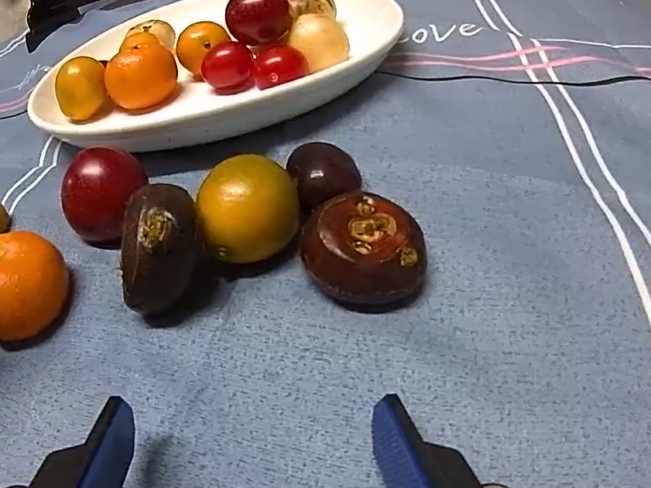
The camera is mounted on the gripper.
**Splitting the photo down the middle, which half would be safe to throw away if the part of the white plate at (195,116) is needed, right or left?**
Right.

**To find the orange at (15,284) in a copy of this photo flipped top-to-bottom, should you look on the right or left?**
Left.

